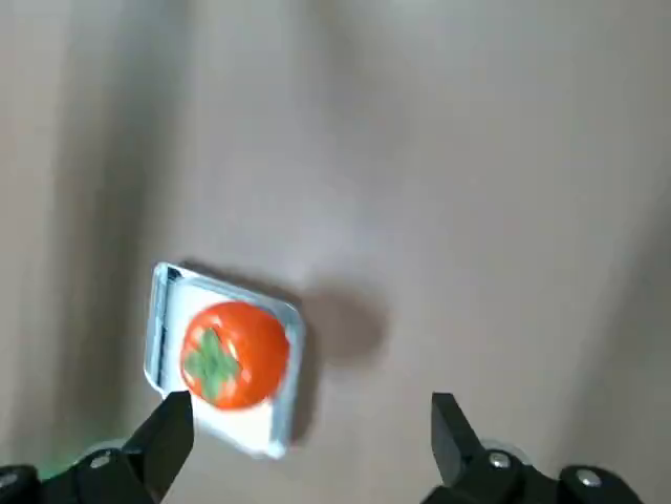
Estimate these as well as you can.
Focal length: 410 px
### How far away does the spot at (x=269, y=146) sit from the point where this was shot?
41.2 cm

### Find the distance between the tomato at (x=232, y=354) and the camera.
32.5 cm

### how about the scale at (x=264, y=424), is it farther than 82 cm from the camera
no

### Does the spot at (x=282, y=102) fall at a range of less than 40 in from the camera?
yes

